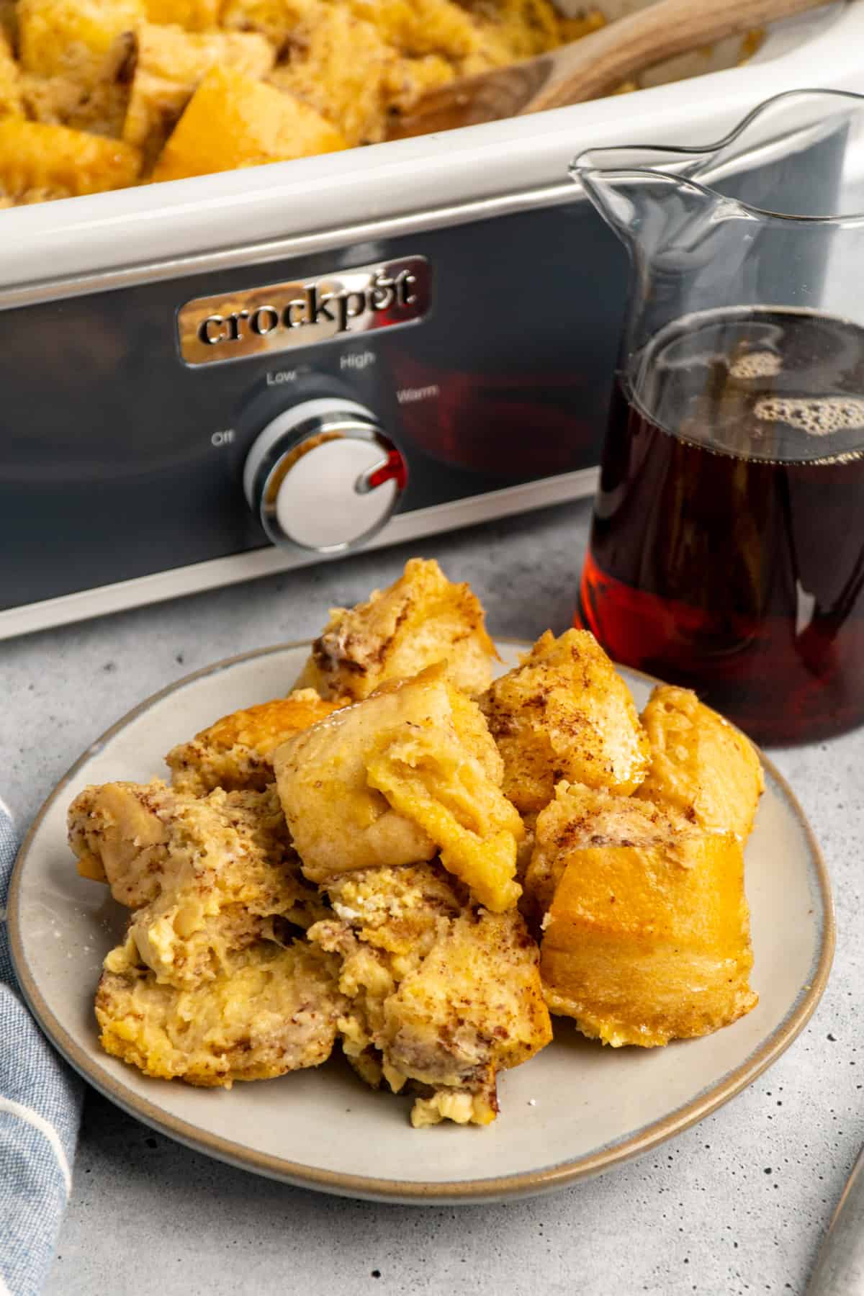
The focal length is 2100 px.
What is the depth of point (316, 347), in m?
0.586
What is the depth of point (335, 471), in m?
0.595
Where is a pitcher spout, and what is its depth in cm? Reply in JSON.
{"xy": [646, 194], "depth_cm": 54.0}
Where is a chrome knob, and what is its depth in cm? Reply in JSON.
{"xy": [322, 476], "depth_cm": 59.5}
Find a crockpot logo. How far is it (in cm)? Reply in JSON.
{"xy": [302, 311], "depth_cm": 57.6}
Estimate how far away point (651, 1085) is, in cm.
46.5
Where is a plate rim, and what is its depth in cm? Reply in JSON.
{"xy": [408, 1186], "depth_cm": 44.1}
